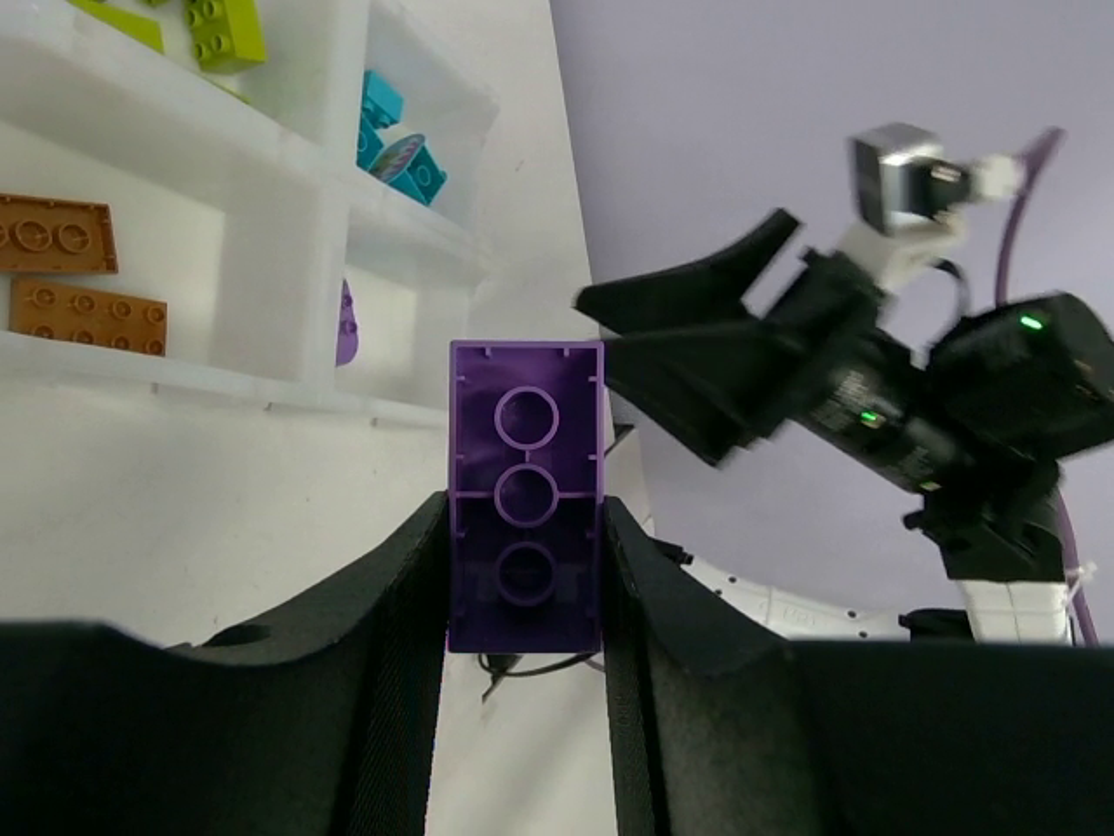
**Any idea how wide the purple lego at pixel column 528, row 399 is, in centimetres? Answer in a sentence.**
It measures about 3.0 cm.

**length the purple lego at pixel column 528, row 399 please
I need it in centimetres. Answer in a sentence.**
I'd guess 6.2 cm.

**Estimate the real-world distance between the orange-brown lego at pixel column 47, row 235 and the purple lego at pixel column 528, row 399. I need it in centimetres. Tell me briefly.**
Around 27.3 cm.

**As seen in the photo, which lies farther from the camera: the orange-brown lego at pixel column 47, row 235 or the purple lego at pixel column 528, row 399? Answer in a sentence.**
The orange-brown lego lies farther out.

